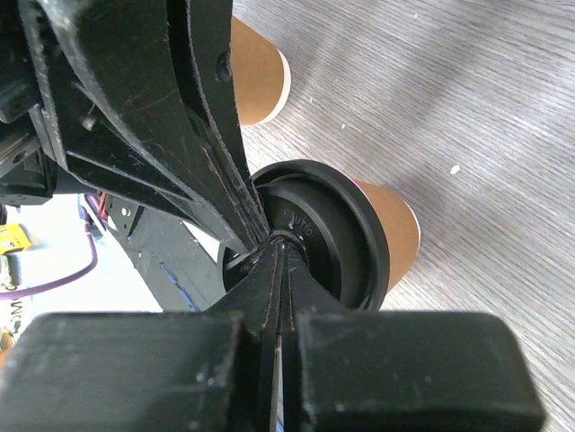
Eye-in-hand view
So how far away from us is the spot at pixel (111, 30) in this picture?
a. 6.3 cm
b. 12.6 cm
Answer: a
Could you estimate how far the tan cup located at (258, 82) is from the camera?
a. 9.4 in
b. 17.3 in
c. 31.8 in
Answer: a
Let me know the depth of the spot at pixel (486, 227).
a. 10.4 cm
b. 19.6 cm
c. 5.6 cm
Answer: b
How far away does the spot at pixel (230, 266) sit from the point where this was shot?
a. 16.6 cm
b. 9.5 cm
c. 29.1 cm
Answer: a
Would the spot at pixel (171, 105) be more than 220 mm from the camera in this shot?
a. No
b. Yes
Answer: a
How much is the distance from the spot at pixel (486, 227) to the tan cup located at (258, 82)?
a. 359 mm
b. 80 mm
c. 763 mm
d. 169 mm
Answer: d
